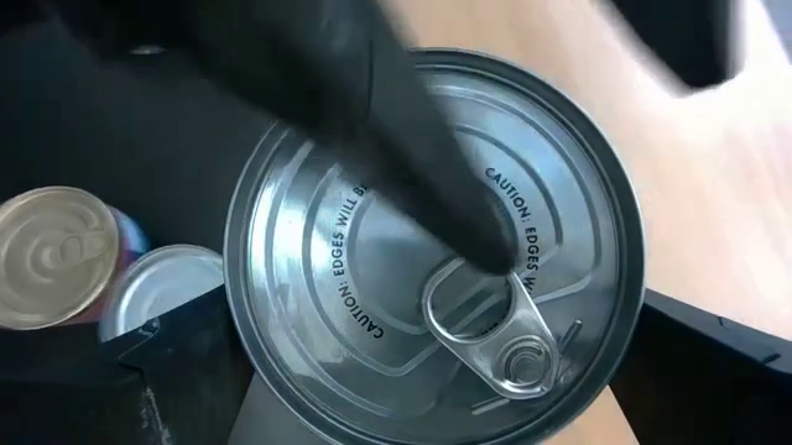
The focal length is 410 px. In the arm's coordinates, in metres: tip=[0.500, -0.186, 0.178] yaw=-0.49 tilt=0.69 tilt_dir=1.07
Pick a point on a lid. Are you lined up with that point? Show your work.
Lid: pixel (334, 263)
Spot straight below the gripper: (436, 291)
Error right in the picture ≈ -0.024 m
Error up in the picture ≈ 0.003 m
Picture right, in the arm's axes = (cos(yaw), sin(yaw)) = (cos(-0.49), sin(-0.49)) = (0.882, -0.471)
Picture up, in the arm's axes = (-sin(yaw), cos(yaw)) = (0.471, 0.882)
Move = error right × picture right + error up × picture up = -0.024 × (0.882, -0.471) + 0.003 × (0.471, 0.882) = (-0.020, 0.014) m
Goal = tip + move = (0.500, -0.186) + (-0.020, 0.014) = (0.480, -0.172) m
Length of the move = √((-0.020)² + 0.014²) = 0.024 m
Lined up (within 0.02 m)? 0.024 ≥ 0.02, so no
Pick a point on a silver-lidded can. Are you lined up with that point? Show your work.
Silver-lidded can: pixel (175, 273)
Spot straight below the gripper: (436, 291)
Error right in the picture ≈ -0.148 m
Error up in the picture ≈ 0.033 m
Picture right, in the arm's axes = (cos(yaw), sin(yaw)) = (cos(-0.49), sin(-0.49)) = (0.882, -0.471)
Picture up, in the arm's axes = (-sin(yaw), cos(yaw)) = (0.471, 0.882)
Move = error right × picture right + error up × picture up = -0.148 × (0.882, -0.471) + 0.033 × (0.471, 0.882) = (-0.115, 0.099) m
Goal = tip + move = (0.500, -0.186) + (-0.115, 0.099) = (0.385, -0.087) m
Length of the move = √((-0.115)² + 0.099²) = 0.152 m
Lined up (within 0.02 m)? 0.152 ≥ 0.02, so no
